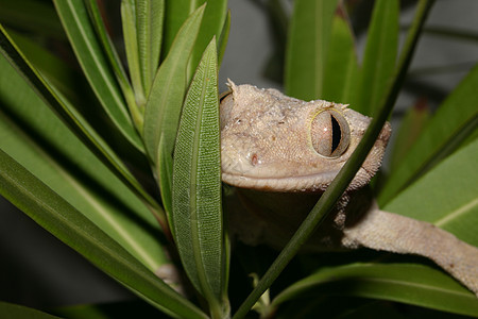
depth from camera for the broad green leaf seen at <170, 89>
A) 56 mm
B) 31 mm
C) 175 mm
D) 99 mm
D)
